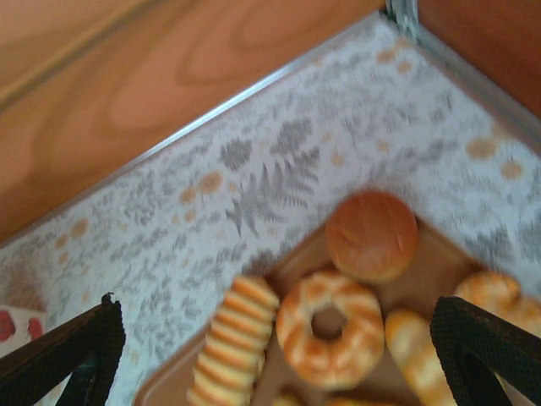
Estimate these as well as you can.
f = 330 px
- Is the round bun narrow enough relative to a 200 millimeters gripper opening? True or false?
- True.
- To end up at the ridged roll, should the round bun be nudged left or right?
- Left.
- Is the ridged roll down or up from the round bun as it appears in the image?
- Down.
